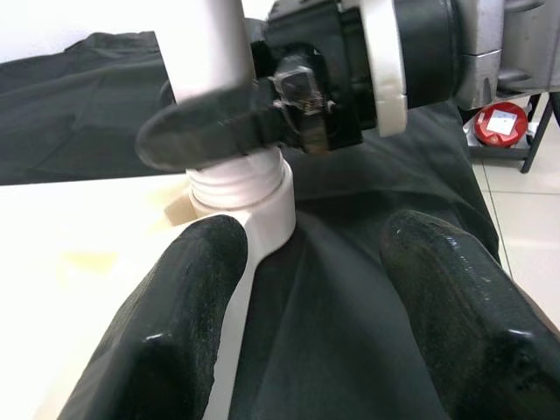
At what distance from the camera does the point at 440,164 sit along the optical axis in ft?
0.756

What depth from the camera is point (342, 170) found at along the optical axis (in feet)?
0.770

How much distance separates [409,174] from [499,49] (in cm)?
11.2

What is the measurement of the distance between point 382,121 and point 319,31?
0.123ft

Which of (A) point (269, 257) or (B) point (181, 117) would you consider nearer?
(B) point (181, 117)

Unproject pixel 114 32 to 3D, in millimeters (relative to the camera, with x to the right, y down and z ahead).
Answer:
(-314, -327, 670)

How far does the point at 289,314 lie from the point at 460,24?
0.413 ft

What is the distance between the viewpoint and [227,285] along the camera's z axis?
86 millimetres

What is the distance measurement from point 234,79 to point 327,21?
3.9cm

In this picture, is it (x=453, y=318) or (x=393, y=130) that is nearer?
(x=453, y=318)

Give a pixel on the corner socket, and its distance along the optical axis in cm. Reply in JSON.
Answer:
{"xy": [241, 188], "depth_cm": 16.0}

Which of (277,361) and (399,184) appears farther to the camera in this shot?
(399,184)

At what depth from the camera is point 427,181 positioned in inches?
8.64

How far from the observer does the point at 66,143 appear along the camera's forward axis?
0.304 metres

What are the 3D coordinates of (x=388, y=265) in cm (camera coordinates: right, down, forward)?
(2.9, 1.5, 9.8)

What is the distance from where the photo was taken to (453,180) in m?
0.219

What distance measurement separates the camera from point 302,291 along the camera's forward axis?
0.166m

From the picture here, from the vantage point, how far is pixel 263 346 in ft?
0.488
